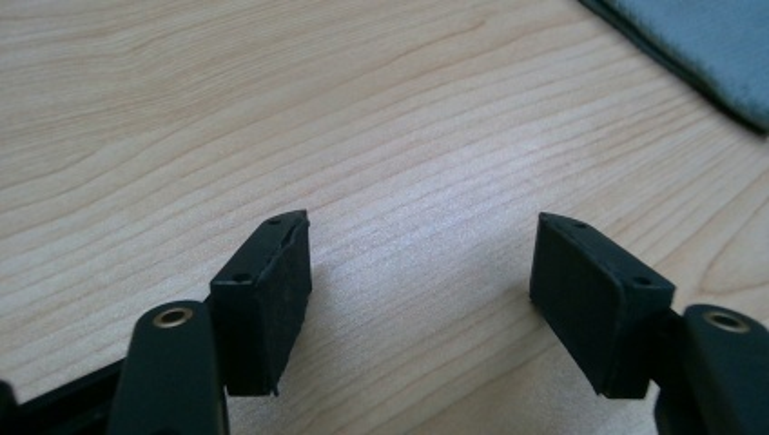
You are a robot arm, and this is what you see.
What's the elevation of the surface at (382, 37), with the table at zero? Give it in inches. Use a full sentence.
Measured up from the table, the surface at (382, 37) is at 0.0 inches.
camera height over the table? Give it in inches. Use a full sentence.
The lens's height over the table is 4.0 inches.
